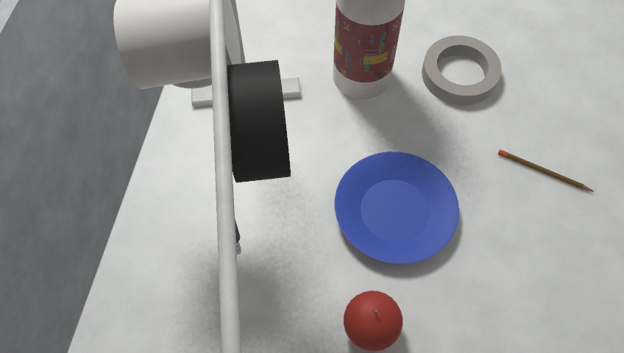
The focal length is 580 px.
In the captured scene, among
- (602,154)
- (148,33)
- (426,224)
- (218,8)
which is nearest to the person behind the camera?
(218,8)

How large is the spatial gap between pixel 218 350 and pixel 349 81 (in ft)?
1.33

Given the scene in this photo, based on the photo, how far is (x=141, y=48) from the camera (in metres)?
0.52

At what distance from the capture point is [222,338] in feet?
1.16

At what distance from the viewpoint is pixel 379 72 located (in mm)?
809

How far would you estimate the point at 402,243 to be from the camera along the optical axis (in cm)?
74.1

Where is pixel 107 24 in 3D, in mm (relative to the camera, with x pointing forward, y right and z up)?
(919, -324, 241)

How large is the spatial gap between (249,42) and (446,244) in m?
0.44

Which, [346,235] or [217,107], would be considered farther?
[346,235]

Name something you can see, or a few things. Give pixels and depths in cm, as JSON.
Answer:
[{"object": "pencil", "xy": [543, 170], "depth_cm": 79.0}, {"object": "mug", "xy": [171, 41], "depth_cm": 51.8}, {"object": "plate", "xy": [396, 207], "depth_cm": 76.8}]

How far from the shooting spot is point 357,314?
64.6cm

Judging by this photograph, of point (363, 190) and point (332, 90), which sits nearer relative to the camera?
point (363, 190)

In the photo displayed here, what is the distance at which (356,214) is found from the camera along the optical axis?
0.76 m

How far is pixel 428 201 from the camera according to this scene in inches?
30.37

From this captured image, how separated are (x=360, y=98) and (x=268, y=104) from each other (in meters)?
0.41

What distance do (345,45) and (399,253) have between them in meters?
0.28

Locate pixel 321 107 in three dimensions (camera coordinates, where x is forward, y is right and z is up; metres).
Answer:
(0.851, 0.014, 0.102)

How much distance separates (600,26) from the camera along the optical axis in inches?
36.36
